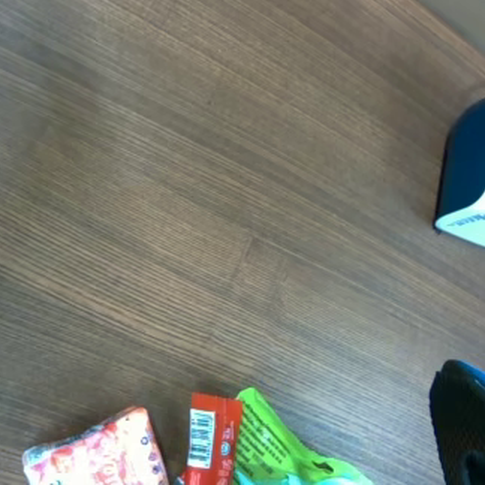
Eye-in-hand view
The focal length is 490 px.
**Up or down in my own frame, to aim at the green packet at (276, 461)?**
Down.

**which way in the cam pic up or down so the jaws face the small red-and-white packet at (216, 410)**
Down.

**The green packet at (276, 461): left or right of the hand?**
Right.

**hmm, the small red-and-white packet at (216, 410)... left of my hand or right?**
Right.

